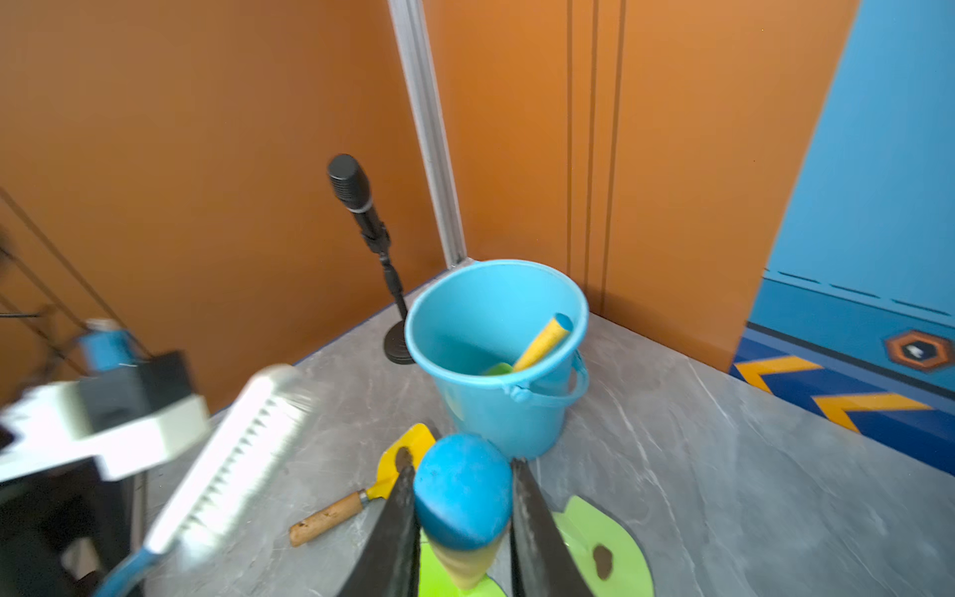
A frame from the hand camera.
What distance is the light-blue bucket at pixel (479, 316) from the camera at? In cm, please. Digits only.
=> 49.1
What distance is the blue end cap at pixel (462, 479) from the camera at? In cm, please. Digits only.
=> 7.8
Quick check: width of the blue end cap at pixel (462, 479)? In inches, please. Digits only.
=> 0.9
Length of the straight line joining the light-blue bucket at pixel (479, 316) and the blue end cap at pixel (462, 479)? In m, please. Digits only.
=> 0.414
